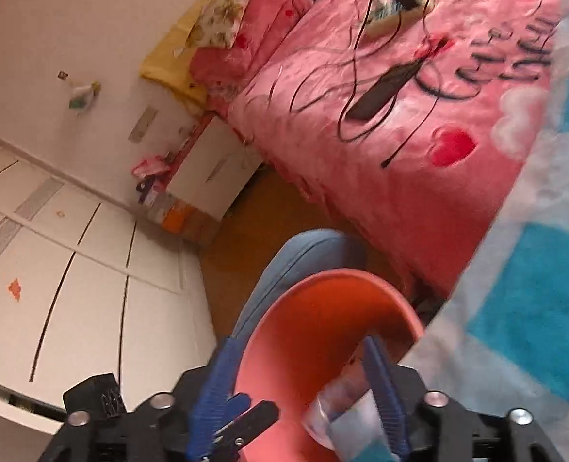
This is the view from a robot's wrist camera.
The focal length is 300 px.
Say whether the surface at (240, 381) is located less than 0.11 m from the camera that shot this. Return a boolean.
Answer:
false
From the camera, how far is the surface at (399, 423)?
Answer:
roughly 0.06 m
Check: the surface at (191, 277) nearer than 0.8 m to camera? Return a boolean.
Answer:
false
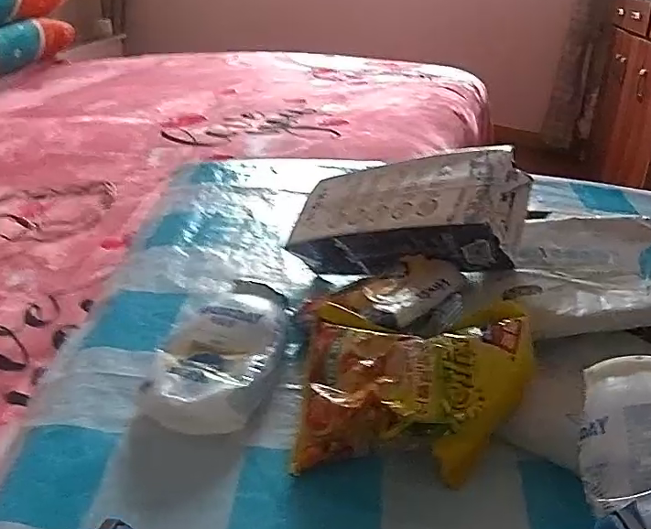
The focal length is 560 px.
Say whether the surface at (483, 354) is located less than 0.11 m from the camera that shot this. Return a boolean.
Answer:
false
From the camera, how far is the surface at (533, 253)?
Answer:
roughly 0.26 m
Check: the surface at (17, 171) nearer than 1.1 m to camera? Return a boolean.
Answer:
true
